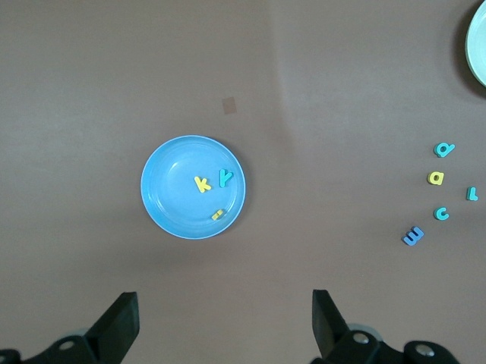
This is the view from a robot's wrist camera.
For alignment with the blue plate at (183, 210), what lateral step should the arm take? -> 11.1 cm to the left
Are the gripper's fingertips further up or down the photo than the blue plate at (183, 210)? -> down
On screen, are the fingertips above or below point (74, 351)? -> above
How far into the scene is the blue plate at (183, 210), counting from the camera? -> 57.5 cm
